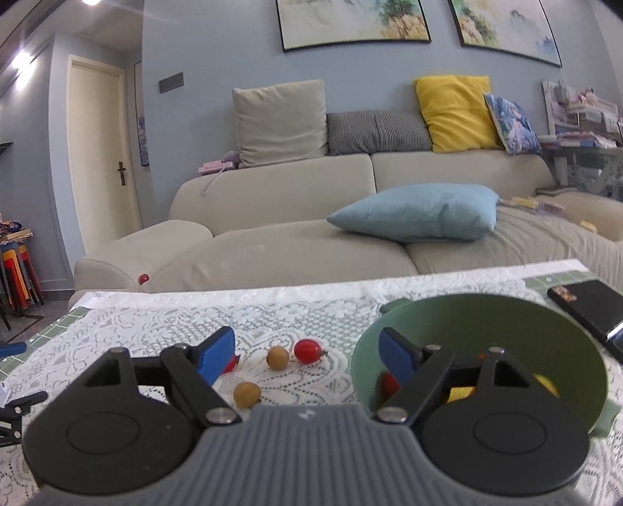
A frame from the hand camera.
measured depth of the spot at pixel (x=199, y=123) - 1.394 meters.
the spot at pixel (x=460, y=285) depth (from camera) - 0.452 meters.
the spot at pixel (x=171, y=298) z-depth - 0.564 meters.
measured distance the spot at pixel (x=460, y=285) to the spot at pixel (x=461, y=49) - 1.479 meters.
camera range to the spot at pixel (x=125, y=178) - 2.507 meters.
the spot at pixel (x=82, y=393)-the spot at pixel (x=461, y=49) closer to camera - The spot at pixel (x=82, y=393).
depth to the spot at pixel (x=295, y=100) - 1.218 meters.
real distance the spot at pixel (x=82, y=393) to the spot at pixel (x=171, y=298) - 0.564 meters.
